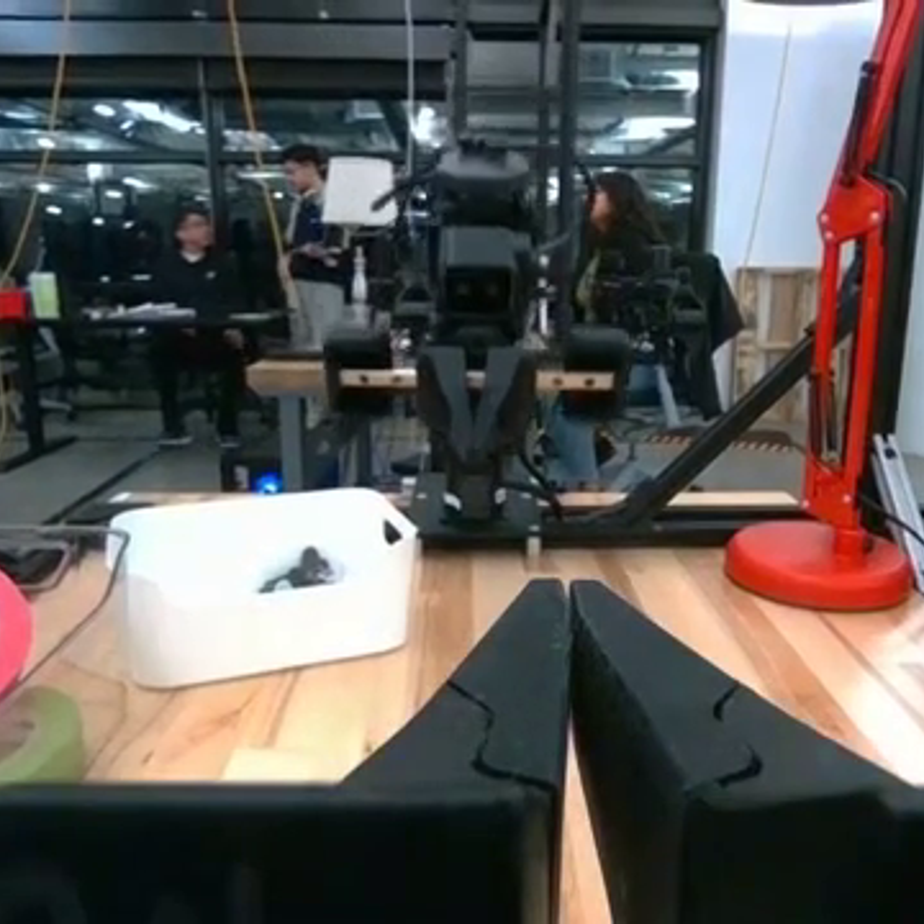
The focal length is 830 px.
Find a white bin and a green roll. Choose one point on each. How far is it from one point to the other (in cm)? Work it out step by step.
White bin: pixel (211, 630), depth ≈ 51.2 cm
Green roll: pixel (44, 758), depth ≈ 40.0 cm
Gap in the image plane ≈ 6.0 cm
Depth gap = 51.2 - 40.0 = 11.2 cm
Distance = √(gap in the image plane² + depth gap²) = √(6.0² + 11.2²) = 12.7 cm
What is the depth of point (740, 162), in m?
4.58
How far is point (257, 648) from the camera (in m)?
0.53
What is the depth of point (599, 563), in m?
0.73
